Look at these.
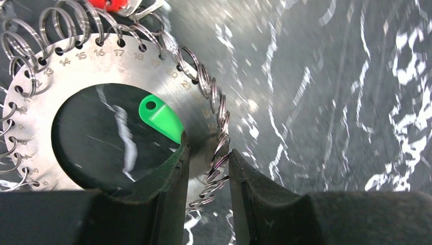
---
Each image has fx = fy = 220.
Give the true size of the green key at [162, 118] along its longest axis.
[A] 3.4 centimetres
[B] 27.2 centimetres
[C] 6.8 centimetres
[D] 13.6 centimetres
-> A
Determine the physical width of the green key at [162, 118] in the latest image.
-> 1.8 centimetres
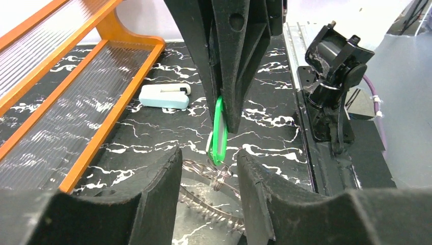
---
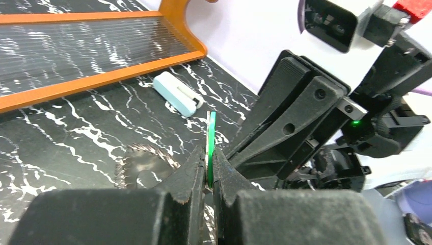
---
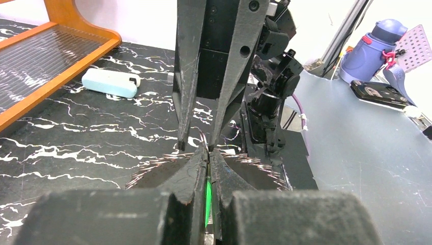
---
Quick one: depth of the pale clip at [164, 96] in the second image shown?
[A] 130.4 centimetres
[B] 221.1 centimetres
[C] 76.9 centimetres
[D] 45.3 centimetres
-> D
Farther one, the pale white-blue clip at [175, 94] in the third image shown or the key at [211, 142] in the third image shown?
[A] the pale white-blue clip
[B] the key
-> A
